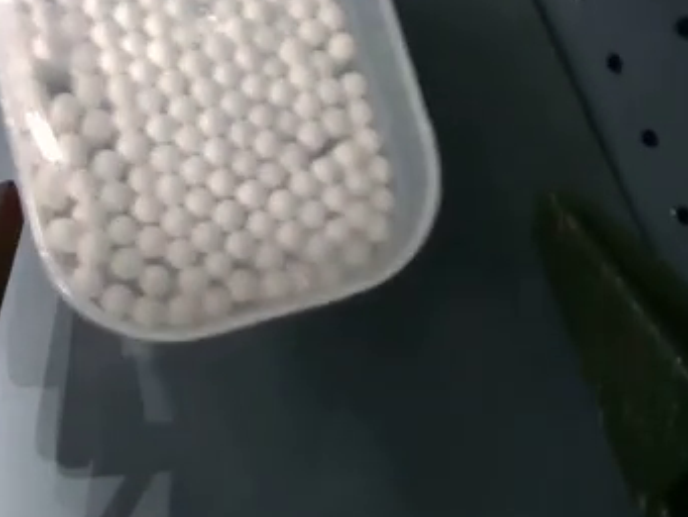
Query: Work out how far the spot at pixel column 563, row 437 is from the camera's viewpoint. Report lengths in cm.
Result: The depth is 21.6 centimetres.
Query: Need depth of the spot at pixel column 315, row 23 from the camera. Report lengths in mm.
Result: About 107 millimetres from the camera.
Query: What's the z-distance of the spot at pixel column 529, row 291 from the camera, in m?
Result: About 0.216 metres from the camera.
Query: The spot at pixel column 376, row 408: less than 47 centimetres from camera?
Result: Yes
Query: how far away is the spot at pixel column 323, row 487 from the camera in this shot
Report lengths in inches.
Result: Approximately 7.2 inches.
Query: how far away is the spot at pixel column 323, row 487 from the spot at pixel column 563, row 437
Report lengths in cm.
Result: It's about 7.8 centimetres.
